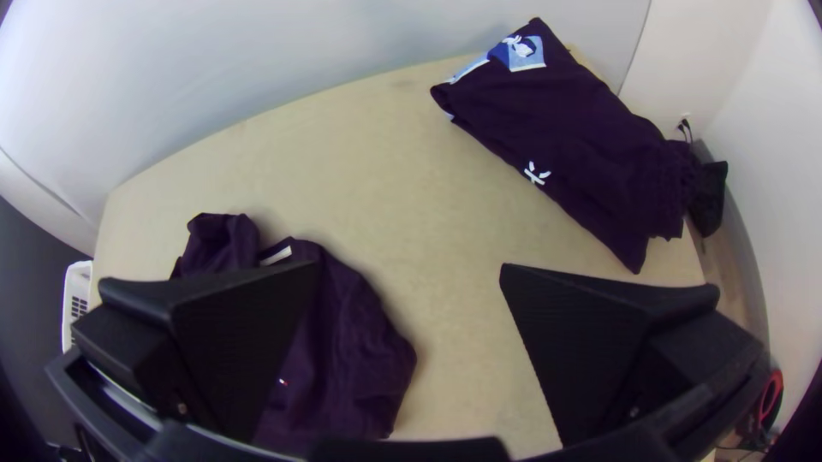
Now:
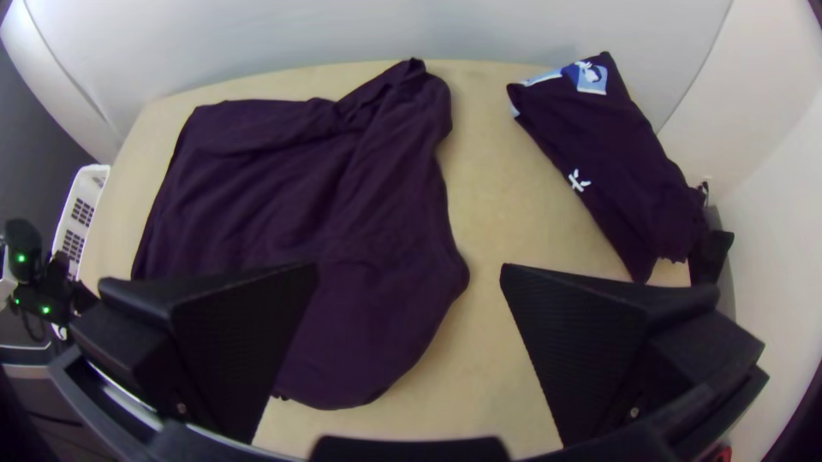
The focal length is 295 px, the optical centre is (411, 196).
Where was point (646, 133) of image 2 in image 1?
[603, 97]
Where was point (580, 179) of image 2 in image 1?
[537, 171]
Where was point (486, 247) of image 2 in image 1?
[447, 276]
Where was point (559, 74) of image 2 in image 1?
[486, 59]
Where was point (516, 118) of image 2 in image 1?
[453, 121]
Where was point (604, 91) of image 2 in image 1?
[542, 63]
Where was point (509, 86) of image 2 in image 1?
[432, 90]
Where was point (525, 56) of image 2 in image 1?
[456, 48]
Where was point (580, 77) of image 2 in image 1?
[510, 55]
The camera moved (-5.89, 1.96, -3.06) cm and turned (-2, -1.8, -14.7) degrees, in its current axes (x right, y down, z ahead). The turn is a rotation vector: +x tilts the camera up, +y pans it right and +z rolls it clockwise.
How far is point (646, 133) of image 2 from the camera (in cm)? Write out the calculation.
In image 1: (603, 97)
Lens distortion: too large to triangulate
Estimated depth ≈ 28.6 cm
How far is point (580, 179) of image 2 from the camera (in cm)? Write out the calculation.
In image 1: (537, 171)
Lens distortion: too large to triangulate
Estimated depth ≈ 31.2 cm
